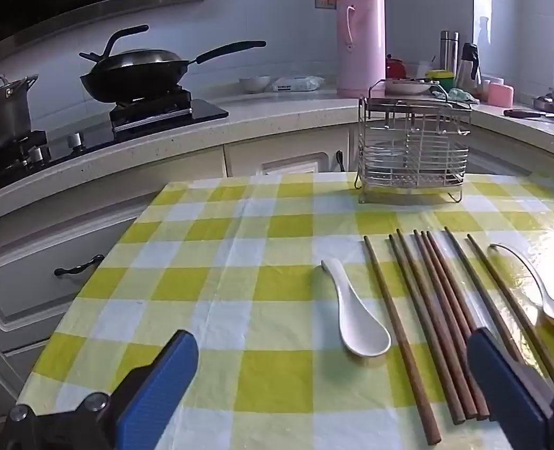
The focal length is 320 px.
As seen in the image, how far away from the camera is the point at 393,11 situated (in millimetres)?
1100

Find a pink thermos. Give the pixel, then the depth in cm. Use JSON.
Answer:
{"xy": [360, 35], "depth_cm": 71.1}

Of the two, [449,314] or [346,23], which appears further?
[346,23]

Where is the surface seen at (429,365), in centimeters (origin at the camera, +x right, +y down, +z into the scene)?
(11.5, 10.9, 21.5)

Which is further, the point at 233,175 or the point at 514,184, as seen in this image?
the point at 233,175

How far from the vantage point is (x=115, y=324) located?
29.4 cm

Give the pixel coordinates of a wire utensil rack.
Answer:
[413,148]

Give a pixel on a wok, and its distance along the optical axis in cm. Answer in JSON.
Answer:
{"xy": [139, 71], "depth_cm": 66.2}

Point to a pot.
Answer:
[2, 114]

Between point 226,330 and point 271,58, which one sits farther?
point 271,58

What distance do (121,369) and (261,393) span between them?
0.427 feet

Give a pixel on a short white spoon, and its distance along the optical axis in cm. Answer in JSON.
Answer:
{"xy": [358, 319], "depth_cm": 26.2}

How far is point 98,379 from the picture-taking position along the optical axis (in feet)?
0.77

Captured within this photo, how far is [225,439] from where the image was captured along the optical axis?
0.19 meters

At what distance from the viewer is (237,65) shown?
1117 millimetres

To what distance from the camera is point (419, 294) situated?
0.929 feet

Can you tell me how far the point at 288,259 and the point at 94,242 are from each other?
477 mm

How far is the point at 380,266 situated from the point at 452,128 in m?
0.23

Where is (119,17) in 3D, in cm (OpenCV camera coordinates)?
(-58.6, -71.9, 87.3)

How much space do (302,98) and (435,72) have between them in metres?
0.44

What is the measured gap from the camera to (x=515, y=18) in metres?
0.82

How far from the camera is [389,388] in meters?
0.20

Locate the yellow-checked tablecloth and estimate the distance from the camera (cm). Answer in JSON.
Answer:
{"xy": [282, 422], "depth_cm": 19.4}
